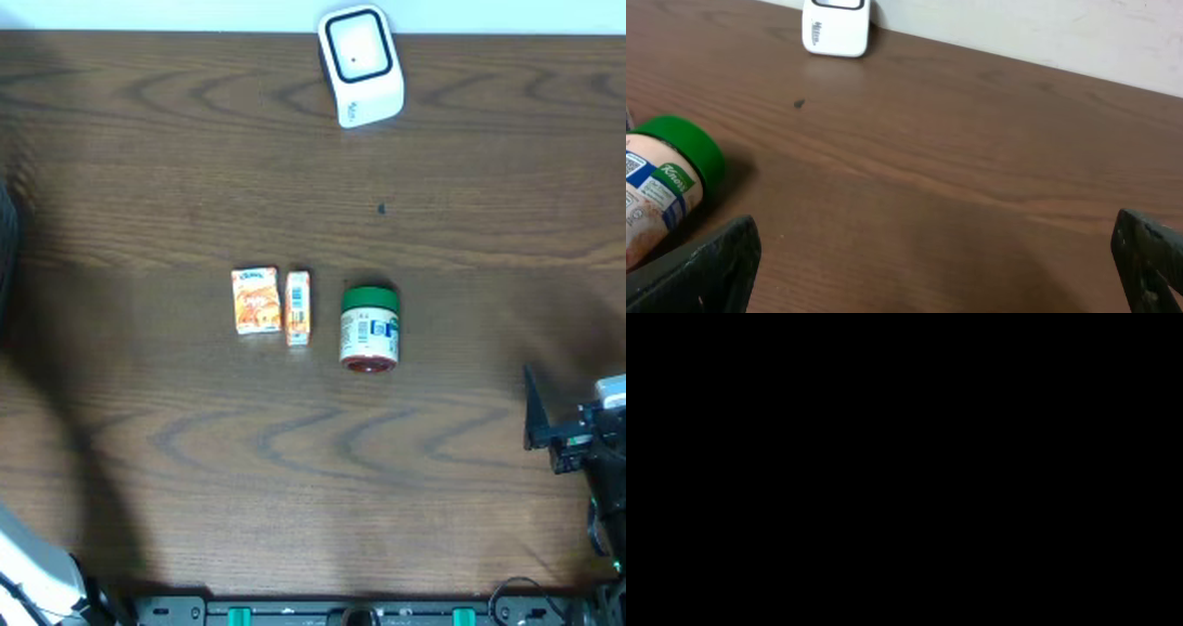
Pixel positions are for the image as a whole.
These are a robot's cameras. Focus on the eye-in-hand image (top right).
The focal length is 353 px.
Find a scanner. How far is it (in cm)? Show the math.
Pixel: (836, 13)
Edge pixels: (801, 10), (869, 16)
Apparent span = √((869 - 801)² + (16 - 10)²) = 68 px
Physical span ≈ 8.9 cm
Depth = focal length · physical span / apparent span = 353 · 8.9 / 68 = 46.2 cm
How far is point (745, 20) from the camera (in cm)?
55.1
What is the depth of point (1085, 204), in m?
0.33
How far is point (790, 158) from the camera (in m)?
0.32
